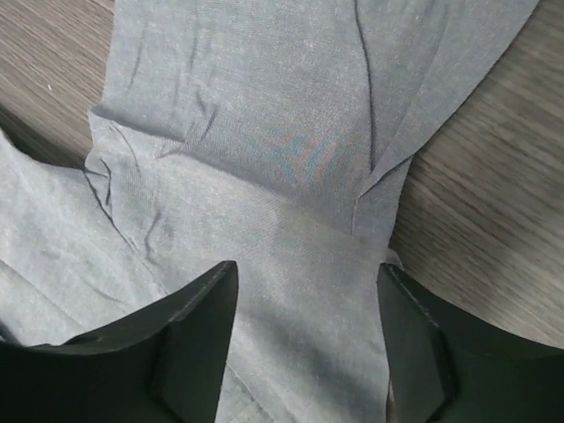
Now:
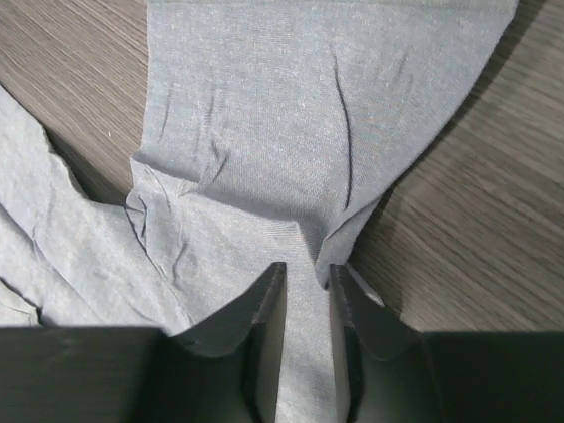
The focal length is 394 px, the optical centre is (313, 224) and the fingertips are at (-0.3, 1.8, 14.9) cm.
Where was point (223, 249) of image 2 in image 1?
[210, 218]
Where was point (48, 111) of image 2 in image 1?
out of view
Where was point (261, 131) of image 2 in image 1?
[259, 79]
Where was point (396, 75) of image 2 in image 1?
[428, 6]
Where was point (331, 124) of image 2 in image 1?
[346, 67]
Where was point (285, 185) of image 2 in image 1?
[288, 140]
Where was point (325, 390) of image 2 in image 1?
[324, 368]
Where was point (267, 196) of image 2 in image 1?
[267, 155]
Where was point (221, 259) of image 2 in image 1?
[207, 229]
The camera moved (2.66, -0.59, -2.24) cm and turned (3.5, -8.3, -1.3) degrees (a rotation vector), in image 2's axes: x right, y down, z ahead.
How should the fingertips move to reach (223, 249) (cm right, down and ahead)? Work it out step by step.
In image 1: (210, 218)
Lens distortion: small
Without the rotation = (210, 218) rotated by (-3.5, 8.3, 1.3) degrees = (269, 240)
Shift in x = 269 − 223 = 46 px
Pixels from centre = 269 − 313 = -44 px
Depth = (focal length × move right − pixels from centre × move ahead) / shift = (394 × 2.66 − (-44) × (-2.24)) / 46 = (1048.04 − 98.56) / 46 = 949.48 / 46 = 20.6 cm
Right of the camera = (x − centre x) × depth / focal length = (223 − 313) × 20.6 / 394 = -4.7 cm
Down from the camera = (y − centre y) × depth / focal length = (249 − 224) × 20.6 / 394 = 1.3 cm
From the fingertips = (right, down, depth) − fingertips = (-4.7, 1.3, 20.6) − (-0.3, 1.8, 14.9) = (-4.4, -0.5, 5.7) cm
Is that point where the fingertips would close? no
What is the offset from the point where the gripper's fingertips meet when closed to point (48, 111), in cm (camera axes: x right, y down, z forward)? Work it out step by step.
In image 1: out of view, so can't triangulate
Depth by eye ≈ 27.8 cm
Right of the camera ≈ -18.9 cm
Down from the camera ≈ -8.0 cm
From the fingertips = (right, down, depth) − fingertips = (-18.9, -8.0, 27.8) − (-0.3, 1.8, 14.9) = (-18.6, -9.8, 12.9) cm
Is that point where the fingertips would close? no
